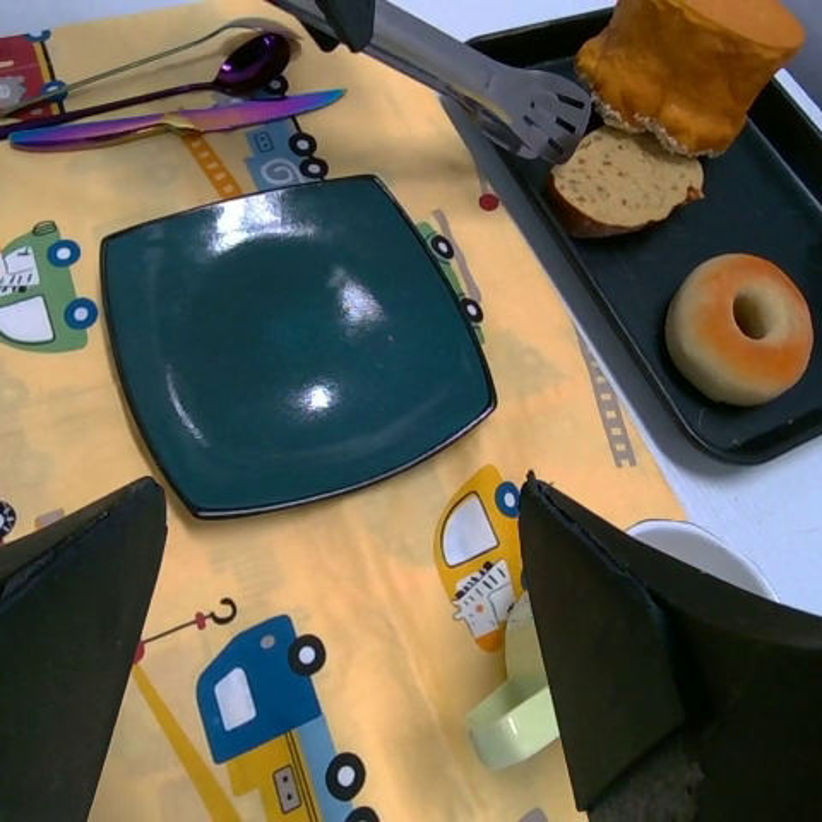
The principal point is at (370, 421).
Question: Identify the bread and give its position relative to the camera as x, y, z in mm, using the axes x right, y up, z backward.
Answer: (162, 162, -433)

